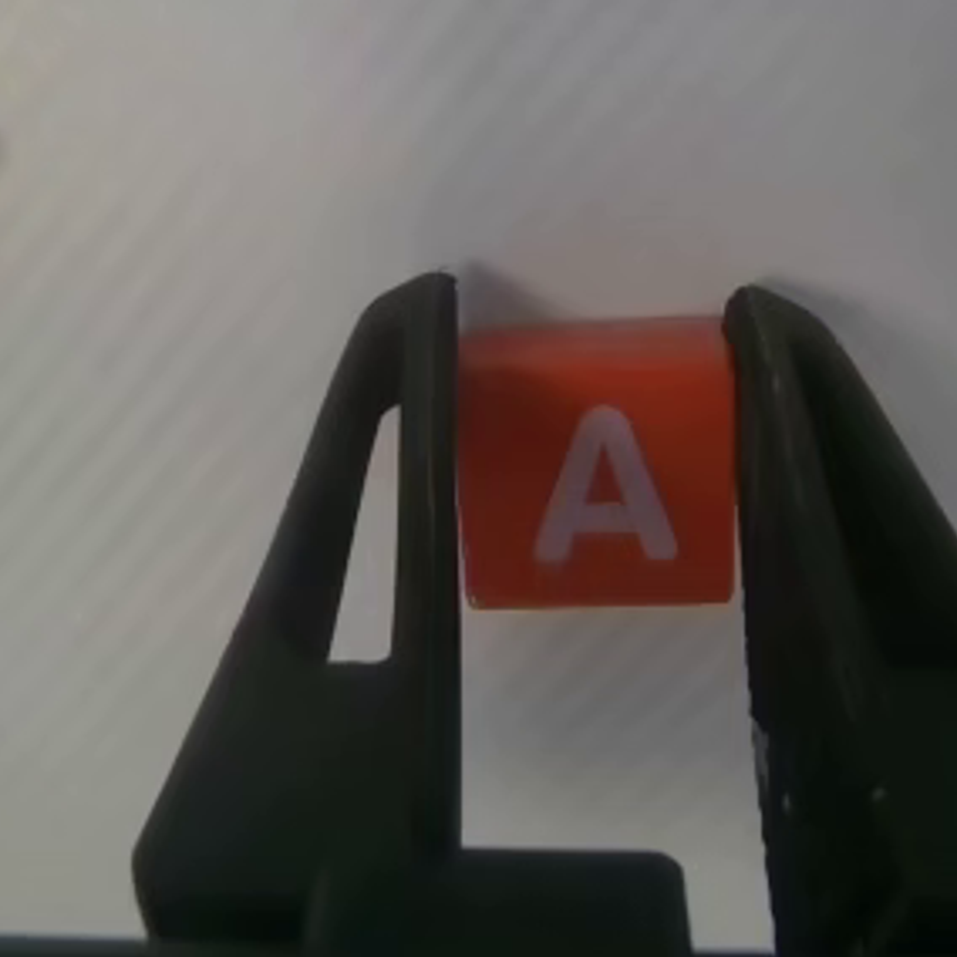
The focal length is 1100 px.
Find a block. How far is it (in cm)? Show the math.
Pixel: (598, 466)
Edges: (593, 320), (599, 603)
Span in the image = sqrt((599 - 593)^2 + (603 - 320)^2) = 283 px
Actual span: about 3.2 cm
Distance = focal length * actual span / span in the image = 1100 * 3.2 / 283 = 12.4 cm
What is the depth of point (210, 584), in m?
0.141
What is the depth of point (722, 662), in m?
0.141
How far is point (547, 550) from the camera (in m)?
0.121
